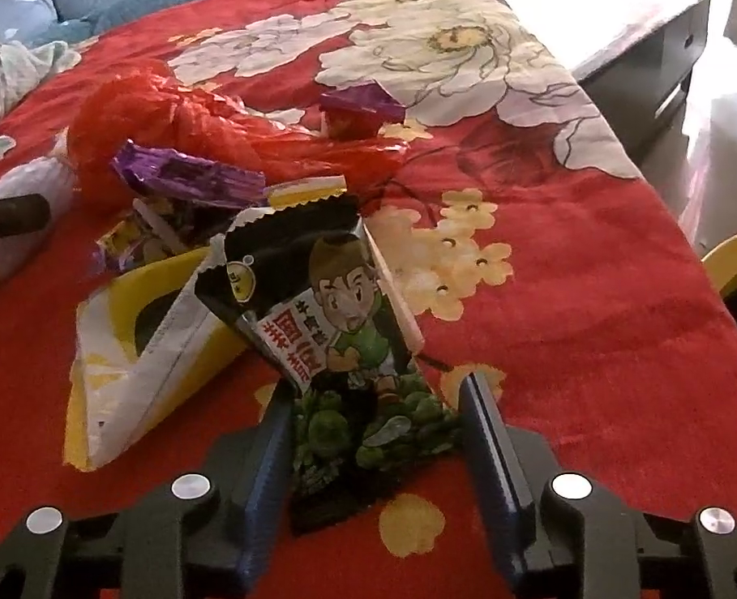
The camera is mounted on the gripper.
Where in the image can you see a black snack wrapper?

(331, 319)

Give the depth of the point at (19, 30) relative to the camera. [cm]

Depth: 167.1 centimeters.

